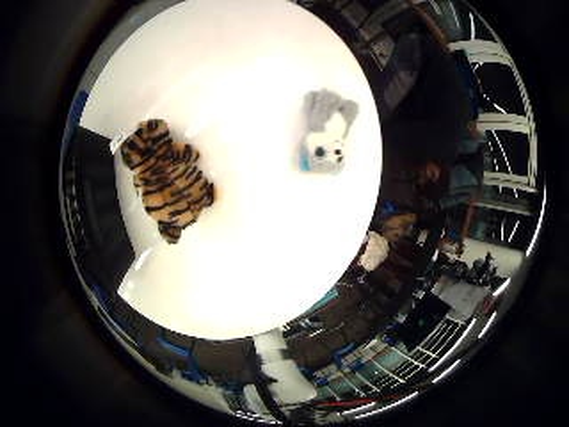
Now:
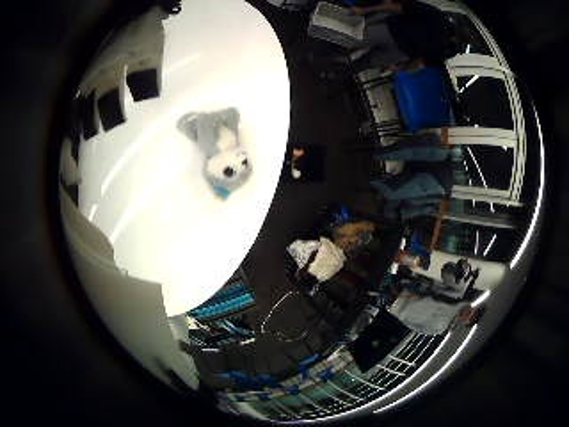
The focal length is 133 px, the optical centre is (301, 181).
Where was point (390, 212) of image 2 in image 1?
[429, 203]
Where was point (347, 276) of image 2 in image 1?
[390, 266]
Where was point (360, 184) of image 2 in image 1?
[397, 175]
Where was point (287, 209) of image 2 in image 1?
hidden
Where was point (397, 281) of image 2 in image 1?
[438, 267]
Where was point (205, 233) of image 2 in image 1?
[330, 248]
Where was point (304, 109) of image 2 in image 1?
hidden
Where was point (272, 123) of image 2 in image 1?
[373, 149]
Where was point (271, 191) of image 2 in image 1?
[373, 205]
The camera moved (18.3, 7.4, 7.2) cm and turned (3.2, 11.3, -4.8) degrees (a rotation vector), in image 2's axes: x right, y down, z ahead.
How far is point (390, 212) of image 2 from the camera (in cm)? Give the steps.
Same point in image 1: (429, 203)
Lens distortion: too large to triangulate
Estimated depth ~ 110.5 cm
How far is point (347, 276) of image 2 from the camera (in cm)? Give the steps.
Same point in image 1: (390, 266)
Lens distortion: too large to triangulate
Estimated depth ~ 119.1 cm
